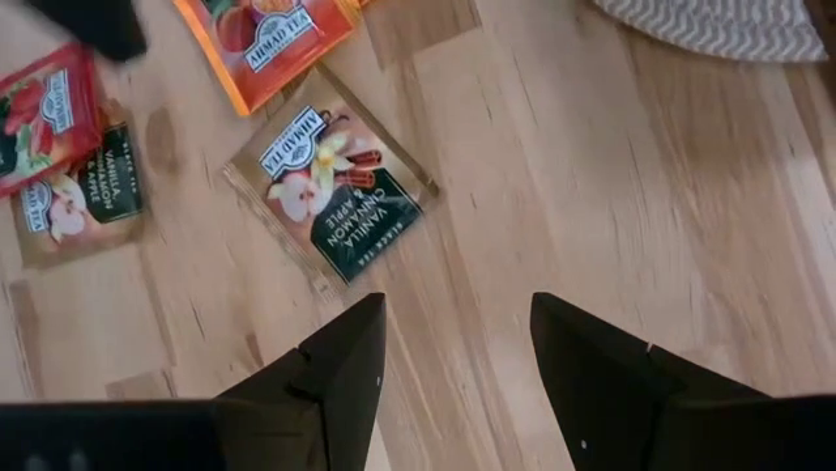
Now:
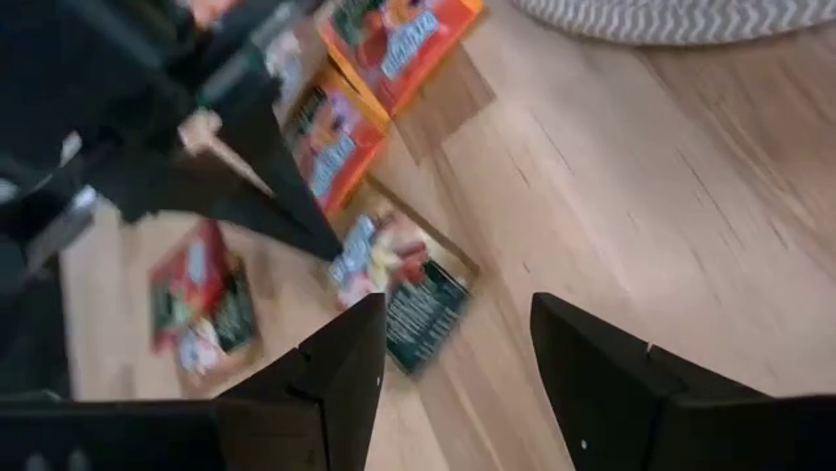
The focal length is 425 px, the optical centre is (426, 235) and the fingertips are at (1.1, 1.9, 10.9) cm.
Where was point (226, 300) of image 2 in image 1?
[104, 161]
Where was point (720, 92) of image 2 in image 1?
[672, 91]
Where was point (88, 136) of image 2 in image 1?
out of view
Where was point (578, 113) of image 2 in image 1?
[555, 69]
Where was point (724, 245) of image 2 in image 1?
[636, 219]
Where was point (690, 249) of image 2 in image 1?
[611, 216]
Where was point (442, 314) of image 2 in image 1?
[392, 227]
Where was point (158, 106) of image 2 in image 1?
out of view
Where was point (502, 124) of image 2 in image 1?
[480, 55]
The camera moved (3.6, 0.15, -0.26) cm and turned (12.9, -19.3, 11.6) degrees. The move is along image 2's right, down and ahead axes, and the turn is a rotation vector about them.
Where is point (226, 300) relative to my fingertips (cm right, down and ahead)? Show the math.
In image 1: (104, 161)
Lens distortion: small
Corrected for the turn = (104, 161) rotated by (-12.9, 19.3, -11.6) degrees = (291, 304)
Shift in x = 291 - 226 = 65 px
Pixels from centre = 291 - 426 = -135 px
Depth = (focal length * move right - pixels from centre * move ahead) / shift = (425 * 3.6 - (-135) * (-0.26)) / 65 = (1530 - 35.1) / 65 = 1494.9 / 65 = 23.0 cm
Right of the camera = (x - centre x) * depth / focal length = (226 - 426) * 23.0 / 425 = -10.8 cm
Down from the camera = (y - centre y) * depth / focal length = (300 - 235) * 23.0 / 425 = 3.5 cm
From the fingertips = (right, down, depth) - fingertips = (-10.8, 3.5, 23.0) - (1.1, 1.9, 10.9) = (-11.9, 1.6, 12.1) cm
If I closed now, would that point be between the fingertips? no
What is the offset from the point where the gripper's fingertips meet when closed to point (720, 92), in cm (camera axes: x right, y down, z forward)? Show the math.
In image 1: (672, 91)
Lens distortion: small
Corrected for the turn = (672, 91) rotated by (-12.9, 19.3, -11.6) degrees = (851, 94)
Shift in x = 851 - 720 = 131 px
Pixels from centre = 851 - 426 = 425 px
Depth = (focal length * move right - pixels from centre * move ahead) / shift = (425 * 3.6 - 425 * (-0.26)) / 131 = (1530 - (-110.5)) / 131 = 1640.5 / 131 = 12.5 cm
Right of the camera: about 8.8 cm
Down from the camera: about -4.3 cm
From the fingertips = (right, down, depth) - fingertips = (8.8, -4.3, 12.5) - (1.1, 1.9, 10.9) = (7.7, -6.2, 1.6) cm
If I closed now, would that point be between the fingertips? no
